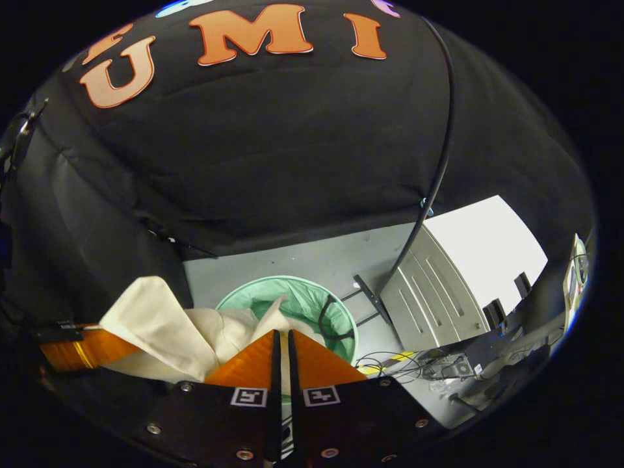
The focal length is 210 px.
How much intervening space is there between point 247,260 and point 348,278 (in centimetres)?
58.4

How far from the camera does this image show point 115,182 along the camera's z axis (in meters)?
0.530

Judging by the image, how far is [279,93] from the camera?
55.6 centimetres

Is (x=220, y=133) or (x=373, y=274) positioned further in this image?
(x=373, y=274)

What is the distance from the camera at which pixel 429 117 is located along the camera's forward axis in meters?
0.731

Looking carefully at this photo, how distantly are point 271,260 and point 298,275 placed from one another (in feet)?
0.619

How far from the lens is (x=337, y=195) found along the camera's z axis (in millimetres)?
1006

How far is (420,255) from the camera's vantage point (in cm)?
58.2

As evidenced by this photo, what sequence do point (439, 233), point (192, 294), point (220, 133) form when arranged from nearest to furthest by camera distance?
1. point (439, 233)
2. point (220, 133)
3. point (192, 294)

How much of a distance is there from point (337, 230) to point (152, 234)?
102.5 cm

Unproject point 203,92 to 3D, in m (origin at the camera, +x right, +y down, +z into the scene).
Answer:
(-0.330, -0.543, 0.460)

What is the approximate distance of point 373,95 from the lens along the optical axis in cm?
62.3

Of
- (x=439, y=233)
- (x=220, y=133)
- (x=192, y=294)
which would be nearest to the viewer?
(x=439, y=233)

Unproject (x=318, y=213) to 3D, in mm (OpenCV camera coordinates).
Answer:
(34, -120, 1073)

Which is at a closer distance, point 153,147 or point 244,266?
point 153,147

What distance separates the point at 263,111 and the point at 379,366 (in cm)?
124.8

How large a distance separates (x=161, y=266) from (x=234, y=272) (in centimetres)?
41.6

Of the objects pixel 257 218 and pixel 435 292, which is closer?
pixel 435 292

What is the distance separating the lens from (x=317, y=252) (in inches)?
46.87

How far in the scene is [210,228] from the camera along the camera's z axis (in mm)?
960

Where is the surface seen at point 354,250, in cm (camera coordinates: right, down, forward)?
(25.0, 10.7, 118.9)

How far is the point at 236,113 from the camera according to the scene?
573 mm

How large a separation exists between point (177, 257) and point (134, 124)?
0.862 meters
